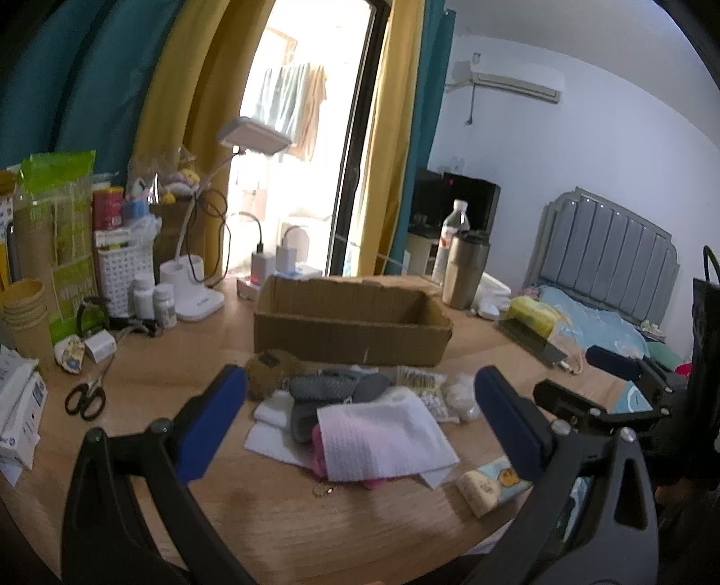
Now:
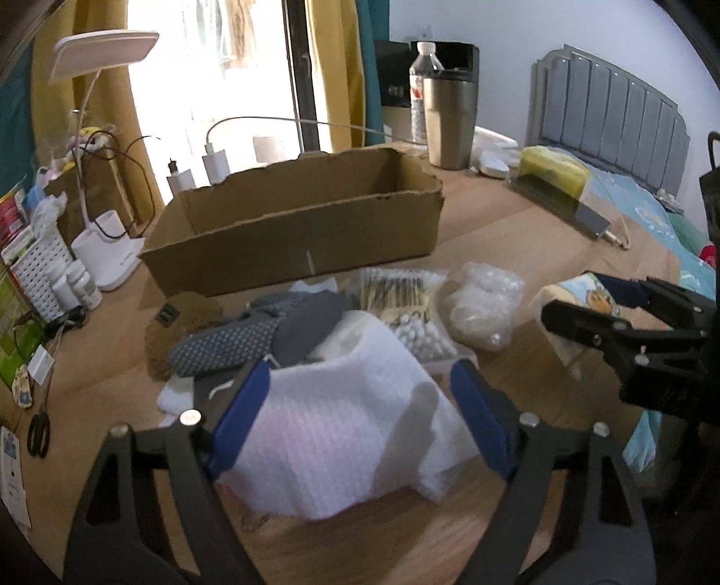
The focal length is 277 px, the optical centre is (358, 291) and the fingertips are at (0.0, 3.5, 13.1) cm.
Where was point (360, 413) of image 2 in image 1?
[402, 430]
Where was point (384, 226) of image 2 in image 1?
[416, 344]
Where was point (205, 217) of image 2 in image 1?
[284, 300]
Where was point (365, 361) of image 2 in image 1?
[408, 406]
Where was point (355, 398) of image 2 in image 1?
[401, 423]
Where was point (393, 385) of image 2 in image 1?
[419, 420]
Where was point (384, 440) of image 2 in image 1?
[413, 446]
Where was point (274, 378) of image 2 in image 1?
[360, 406]
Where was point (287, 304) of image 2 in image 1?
[358, 375]
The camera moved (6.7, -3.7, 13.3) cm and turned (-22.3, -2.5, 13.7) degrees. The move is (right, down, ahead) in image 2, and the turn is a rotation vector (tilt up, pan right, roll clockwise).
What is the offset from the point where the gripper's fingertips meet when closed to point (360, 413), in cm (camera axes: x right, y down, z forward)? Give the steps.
Same point in image 1: (402, 430)
Lens distortion: too large to triangulate
Depth by eye ≈ 11.8 cm
Right of the camera ≈ 0.1 cm
Down from the camera ≈ 5.6 cm
From the fingertips = (right, down, depth) − fingertips = (0.1, 5.6, 11.8) − (0.0, 3.5, 13.1) = (0.1, 2.1, -1.3) cm
Between the fingers? maybe
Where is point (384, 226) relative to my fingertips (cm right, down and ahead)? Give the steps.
Same point in image 1: (416, 344)
Lens distortion: small
Without the rotation = (416, 344) rotated by (22.3, 2.5, -13.7) degrees = (428, 219)
Parallax in x = 428 − 384 = 44 px
Pixels from centre = 428 − 358 = 70 px
Depth = (focal length × move right − pixels from centre × move ahead) ÷ parallax = (277 × 6.7 − 70 × 13.3) ÷ 44 = (1855.9 − 931) ÷ 44 = 924.9 ÷ 44 = 21.0 cm
Right of the camera ≈ 2.1 cm
Down from the camera ≈ -5.1 cm
From the fingertips = (right, down, depth) − fingertips = (2.1, -5.1, 21.0) − (0.0, 3.5, 13.1) = (2.1, -8.6, 7.9) cm
Between the fingers? no
